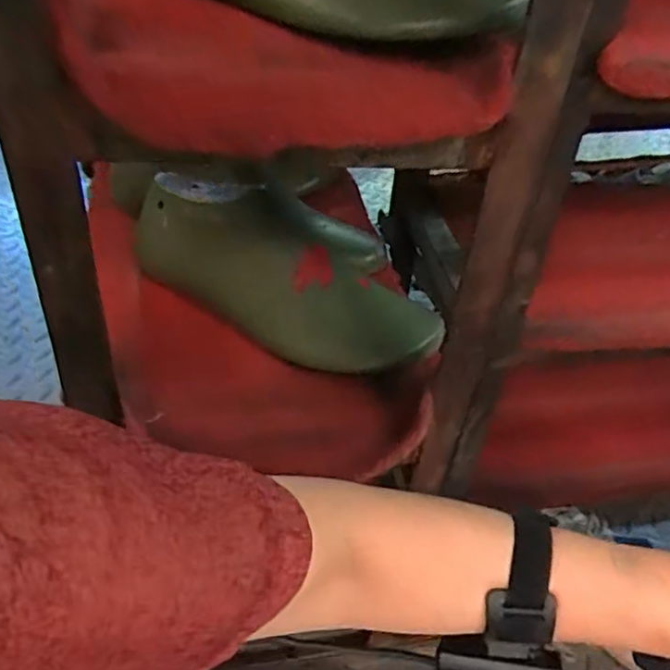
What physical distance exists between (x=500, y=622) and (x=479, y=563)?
3.6 cm

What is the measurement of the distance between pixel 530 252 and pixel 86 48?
33.5 cm

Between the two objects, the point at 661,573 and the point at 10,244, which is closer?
the point at 661,573

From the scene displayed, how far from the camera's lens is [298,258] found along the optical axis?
1.586ft

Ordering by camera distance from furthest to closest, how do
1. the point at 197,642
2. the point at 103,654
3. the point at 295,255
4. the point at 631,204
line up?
the point at 631,204 → the point at 295,255 → the point at 197,642 → the point at 103,654

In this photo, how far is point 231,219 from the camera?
49.1 cm

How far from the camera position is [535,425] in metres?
0.821

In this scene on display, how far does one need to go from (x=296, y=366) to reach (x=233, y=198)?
5.21 inches

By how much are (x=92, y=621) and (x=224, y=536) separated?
2.48 inches

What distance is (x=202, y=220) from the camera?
0.499 m

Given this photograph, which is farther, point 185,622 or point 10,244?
point 10,244

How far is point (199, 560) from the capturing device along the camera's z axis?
270 mm

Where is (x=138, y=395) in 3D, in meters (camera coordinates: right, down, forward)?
(-0.126, 0.039, 0.429)

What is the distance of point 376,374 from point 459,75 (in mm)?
209

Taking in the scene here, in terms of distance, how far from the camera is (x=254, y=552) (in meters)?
0.289

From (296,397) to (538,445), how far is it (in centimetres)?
44.3

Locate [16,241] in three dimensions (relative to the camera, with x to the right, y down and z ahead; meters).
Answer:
(-0.586, -0.173, 1.241)

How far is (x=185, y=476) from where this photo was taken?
289mm

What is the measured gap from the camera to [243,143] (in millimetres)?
272

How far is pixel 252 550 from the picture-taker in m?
0.289

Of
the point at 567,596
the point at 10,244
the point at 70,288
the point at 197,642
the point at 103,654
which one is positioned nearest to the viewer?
the point at 103,654

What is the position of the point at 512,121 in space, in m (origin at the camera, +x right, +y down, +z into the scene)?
(0.081, -0.098, 0.306)
